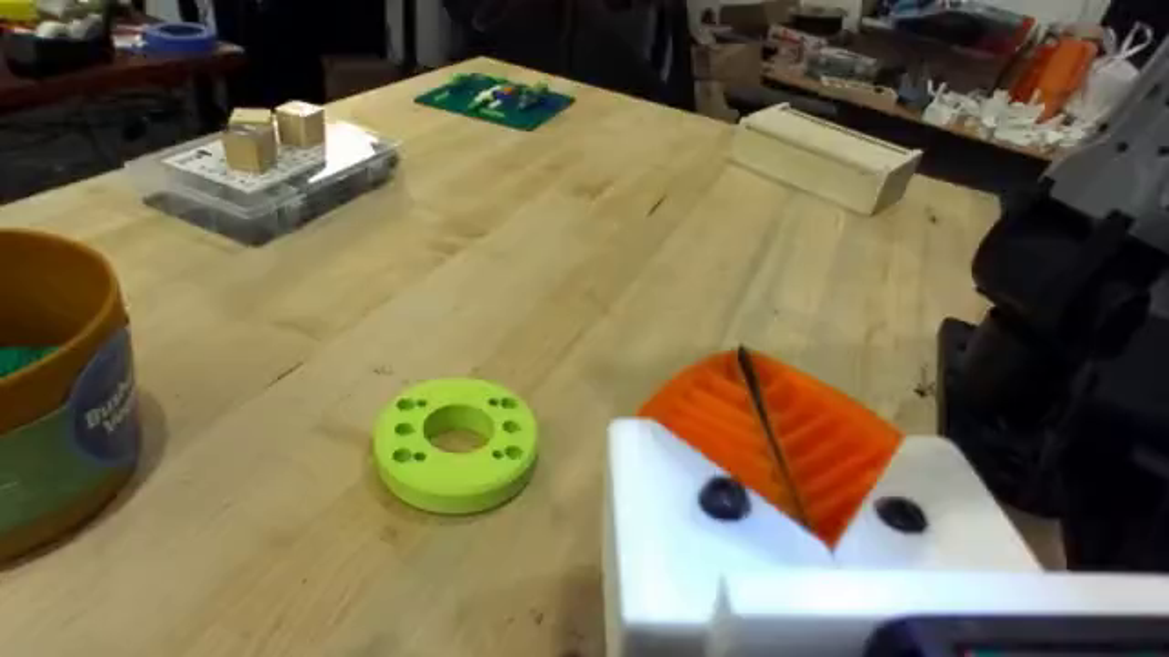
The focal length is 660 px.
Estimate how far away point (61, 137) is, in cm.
233.3
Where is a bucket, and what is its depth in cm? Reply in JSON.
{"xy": [53, 411], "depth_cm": 26.1}
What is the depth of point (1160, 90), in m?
0.33
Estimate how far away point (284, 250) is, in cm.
51.5
